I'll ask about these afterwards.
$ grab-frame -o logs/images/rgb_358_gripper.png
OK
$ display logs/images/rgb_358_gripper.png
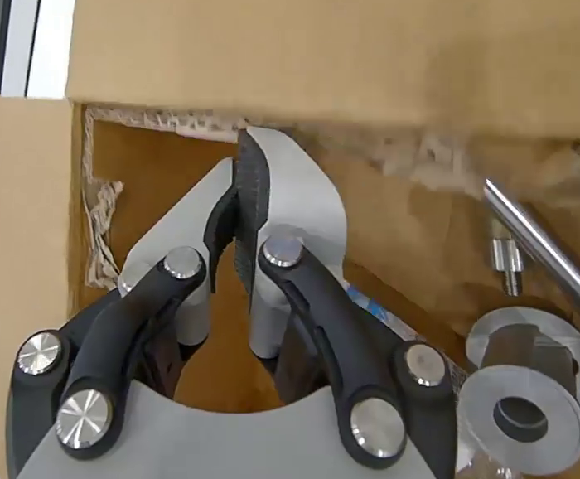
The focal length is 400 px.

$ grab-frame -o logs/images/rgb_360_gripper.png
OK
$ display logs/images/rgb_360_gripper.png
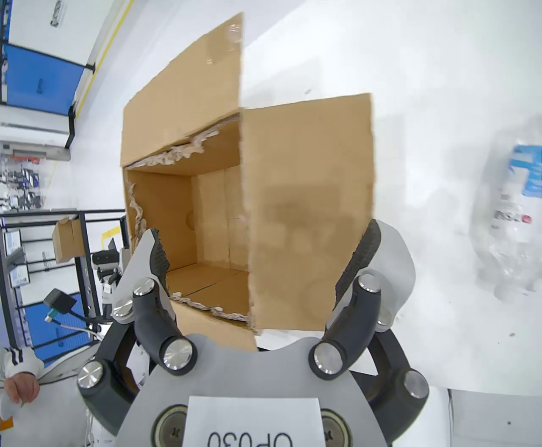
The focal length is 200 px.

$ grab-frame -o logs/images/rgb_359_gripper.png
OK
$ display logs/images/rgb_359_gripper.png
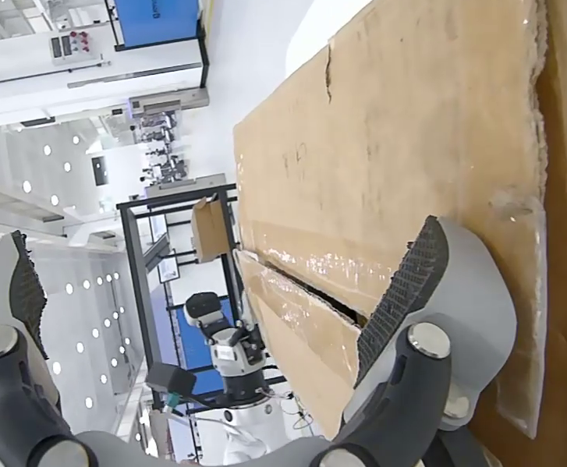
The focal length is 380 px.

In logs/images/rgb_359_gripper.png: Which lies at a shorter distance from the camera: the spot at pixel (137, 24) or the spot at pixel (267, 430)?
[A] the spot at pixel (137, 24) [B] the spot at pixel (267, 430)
B

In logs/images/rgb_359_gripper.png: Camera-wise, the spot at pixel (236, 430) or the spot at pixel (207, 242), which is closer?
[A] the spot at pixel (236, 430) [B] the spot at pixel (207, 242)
A

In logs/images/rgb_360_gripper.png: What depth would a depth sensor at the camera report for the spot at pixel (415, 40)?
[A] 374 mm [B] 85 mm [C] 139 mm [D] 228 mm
D

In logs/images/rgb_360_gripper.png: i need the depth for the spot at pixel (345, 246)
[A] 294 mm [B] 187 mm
B

